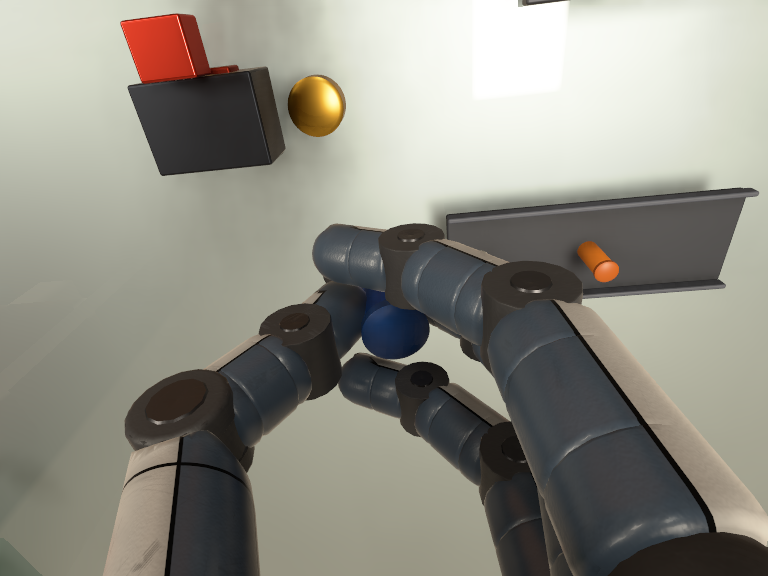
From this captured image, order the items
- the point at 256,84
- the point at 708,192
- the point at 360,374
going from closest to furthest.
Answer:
the point at 360,374, the point at 256,84, the point at 708,192

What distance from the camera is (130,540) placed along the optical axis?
6.5 centimetres

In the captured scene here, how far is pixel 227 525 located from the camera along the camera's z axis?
0.226 feet

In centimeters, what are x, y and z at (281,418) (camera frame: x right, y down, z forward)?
(-2.5, 3.2, 10.3)

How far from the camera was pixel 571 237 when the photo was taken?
392 mm

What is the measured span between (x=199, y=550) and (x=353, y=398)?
0.072m

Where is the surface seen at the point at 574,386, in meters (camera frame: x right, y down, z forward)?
(0.024, 0.013, 0.054)

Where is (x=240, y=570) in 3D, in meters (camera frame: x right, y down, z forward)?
(-0.022, 0.043, 0.065)

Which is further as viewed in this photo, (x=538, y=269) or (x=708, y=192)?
(x=708, y=192)

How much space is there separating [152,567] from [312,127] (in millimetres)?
325

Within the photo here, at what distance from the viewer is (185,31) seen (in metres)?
0.259

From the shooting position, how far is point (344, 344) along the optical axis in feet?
0.392

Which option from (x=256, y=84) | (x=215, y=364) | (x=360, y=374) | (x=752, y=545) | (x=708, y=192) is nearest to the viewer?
(x=752, y=545)

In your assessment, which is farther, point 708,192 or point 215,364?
point 708,192

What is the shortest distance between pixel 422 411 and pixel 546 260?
1.074 ft

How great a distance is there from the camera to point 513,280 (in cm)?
7.7

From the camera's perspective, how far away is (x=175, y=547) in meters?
0.063

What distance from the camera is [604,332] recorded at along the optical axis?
0.210 feet

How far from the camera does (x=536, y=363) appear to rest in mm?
60

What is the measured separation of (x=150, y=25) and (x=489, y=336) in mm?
292

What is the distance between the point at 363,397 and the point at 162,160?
286 mm

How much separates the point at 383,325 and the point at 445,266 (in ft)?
0.123

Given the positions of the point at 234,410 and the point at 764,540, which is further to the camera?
the point at 234,410
